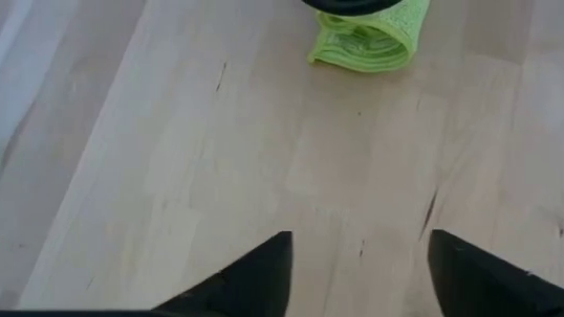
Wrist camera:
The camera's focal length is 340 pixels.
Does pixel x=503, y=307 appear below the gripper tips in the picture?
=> Yes
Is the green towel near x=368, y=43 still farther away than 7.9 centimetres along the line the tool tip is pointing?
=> Yes
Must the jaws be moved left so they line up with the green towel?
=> No
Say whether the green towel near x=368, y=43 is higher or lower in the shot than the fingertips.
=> Higher
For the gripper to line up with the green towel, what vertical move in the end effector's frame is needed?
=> 7.2 centimetres up
